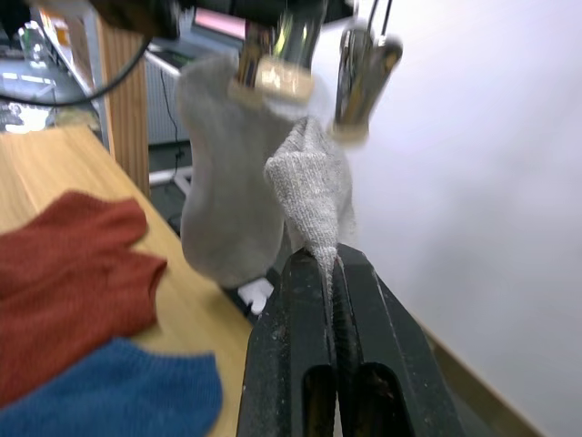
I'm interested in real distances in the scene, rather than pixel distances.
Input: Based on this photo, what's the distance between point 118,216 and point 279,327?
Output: 34.3 cm
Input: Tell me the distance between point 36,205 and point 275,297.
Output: 39.4 cm
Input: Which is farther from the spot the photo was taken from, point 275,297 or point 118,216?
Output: point 118,216
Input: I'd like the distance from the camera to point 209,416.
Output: 22.5 cm
